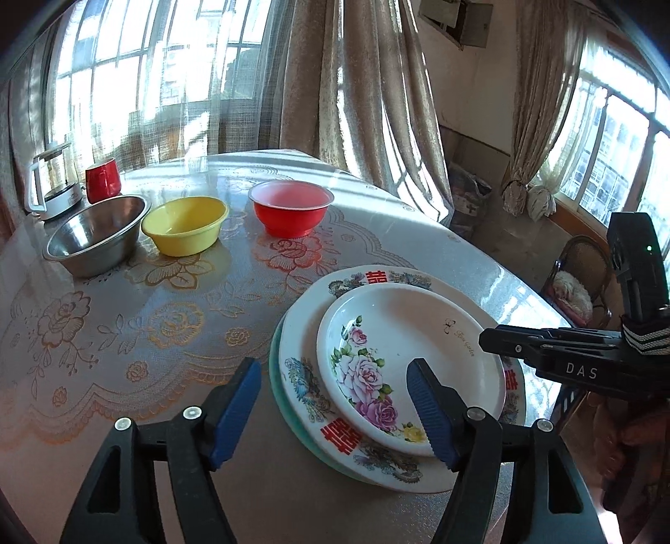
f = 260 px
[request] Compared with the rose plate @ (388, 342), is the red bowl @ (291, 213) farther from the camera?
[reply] yep
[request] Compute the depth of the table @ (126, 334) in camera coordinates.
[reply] ~0.176 m
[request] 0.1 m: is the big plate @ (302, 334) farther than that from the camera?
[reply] yep
